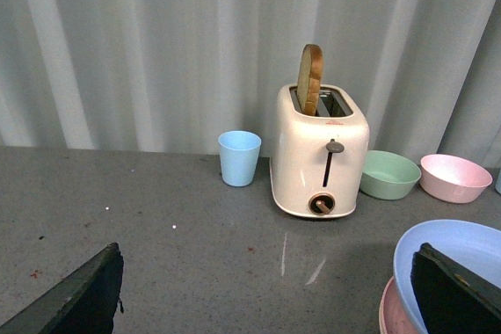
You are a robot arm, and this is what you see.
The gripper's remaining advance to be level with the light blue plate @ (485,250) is 23.5 centimeters.
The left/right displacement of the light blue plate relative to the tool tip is 28.5 centimeters to the right.
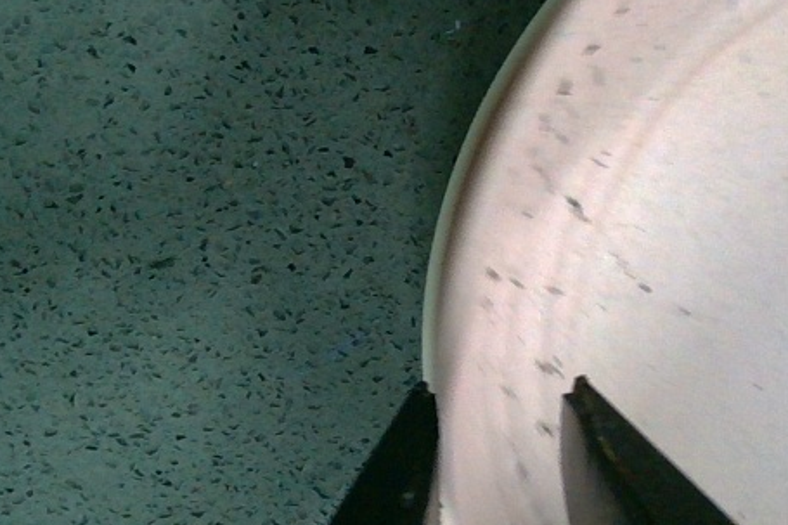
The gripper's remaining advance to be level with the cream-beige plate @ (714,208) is 6.2 centimeters.
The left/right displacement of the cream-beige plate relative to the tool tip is 5.5 centimeters to the right.
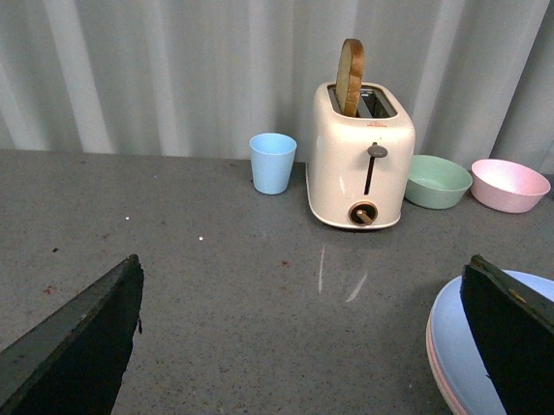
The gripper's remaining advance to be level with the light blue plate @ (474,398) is 12.8 centimeters.
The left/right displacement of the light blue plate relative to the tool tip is 18.0 centimeters to the right.
